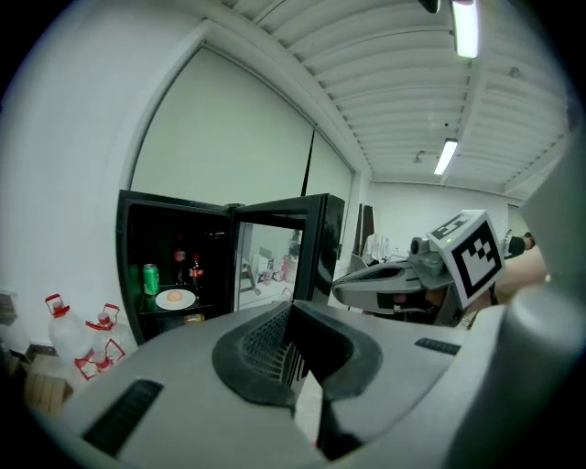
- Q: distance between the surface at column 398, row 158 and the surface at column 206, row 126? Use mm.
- I'd say 3453 mm.
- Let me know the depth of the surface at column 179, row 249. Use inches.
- It's 20.8 in away.
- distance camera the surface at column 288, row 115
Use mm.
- Somewhere near 1357 mm.
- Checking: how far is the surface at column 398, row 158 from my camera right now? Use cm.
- That's 234.3 cm.
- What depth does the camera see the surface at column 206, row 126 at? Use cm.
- Close to 79.4 cm.
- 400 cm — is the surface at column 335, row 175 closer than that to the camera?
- yes
